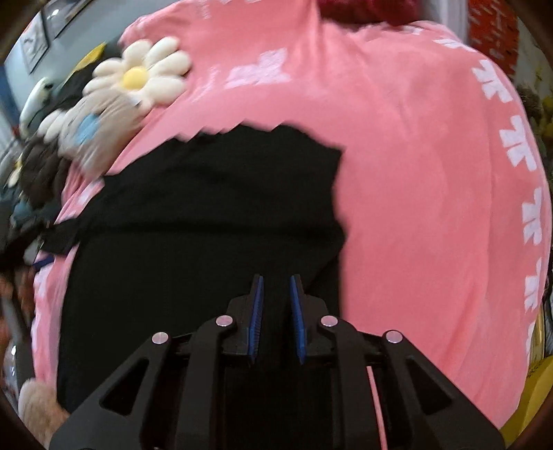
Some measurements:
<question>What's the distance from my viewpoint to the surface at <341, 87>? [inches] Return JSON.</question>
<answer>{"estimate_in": 15.6}</answer>
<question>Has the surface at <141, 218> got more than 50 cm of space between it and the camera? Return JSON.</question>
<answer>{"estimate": false}</answer>
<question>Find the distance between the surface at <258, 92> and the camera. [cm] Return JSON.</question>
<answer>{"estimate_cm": 40.6}</answer>
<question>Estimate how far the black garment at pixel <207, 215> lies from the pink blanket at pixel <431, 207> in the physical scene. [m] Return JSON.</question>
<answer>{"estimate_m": 0.240}</answer>
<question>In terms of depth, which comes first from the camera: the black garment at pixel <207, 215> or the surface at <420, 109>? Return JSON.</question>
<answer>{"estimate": "black garment at pixel <207, 215>"}</answer>
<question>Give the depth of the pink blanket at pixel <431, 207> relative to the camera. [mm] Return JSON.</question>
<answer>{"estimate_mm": 189}</answer>
